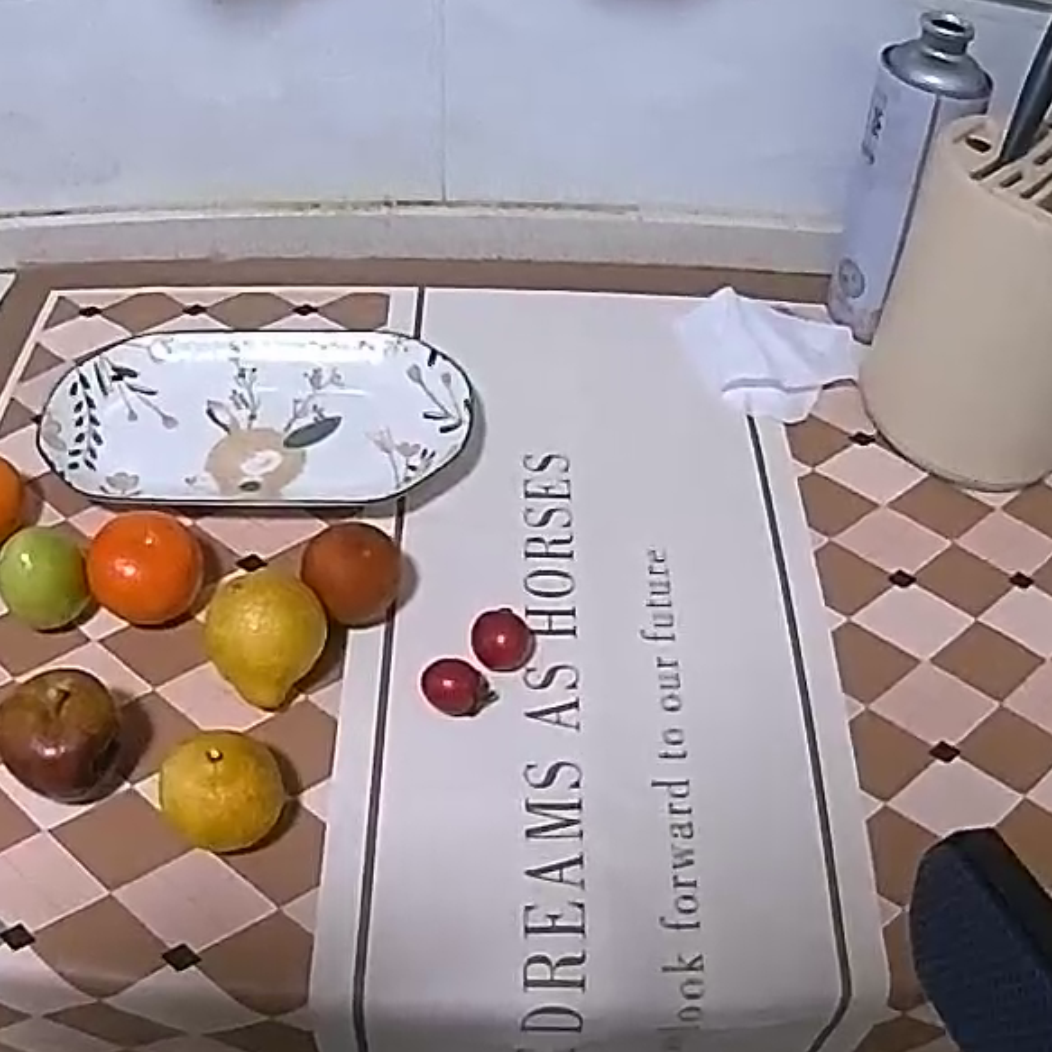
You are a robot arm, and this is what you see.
Measure the oval white plate near (x=309, y=412) for me, longest side. In cm, please. Round it. -> about 28 cm
If you measured straight from the oval white plate near (x=309, y=412) to the cream utensil holder near (x=1000, y=323) with a ruler, what would you get? In cm, please. Round it. -> about 43 cm
Say which is nearer to the lens: the cream utensil holder near (x=1000, y=323) or the oval white plate near (x=309, y=412). -> the cream utensil holder
